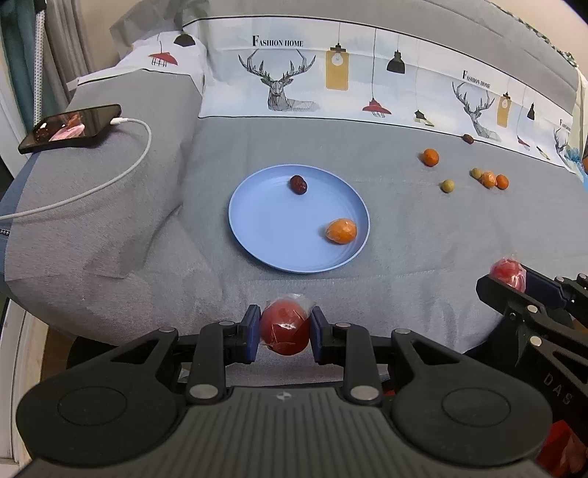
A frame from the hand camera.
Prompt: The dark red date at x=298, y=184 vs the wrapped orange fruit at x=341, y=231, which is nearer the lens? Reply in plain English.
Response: The wrapped orange fruit is closer to the camera.

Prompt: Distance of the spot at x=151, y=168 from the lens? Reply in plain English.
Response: 28.7 centimetres from the camera.

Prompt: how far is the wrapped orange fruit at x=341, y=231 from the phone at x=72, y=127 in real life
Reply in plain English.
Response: About 38.5 centimetres apart.

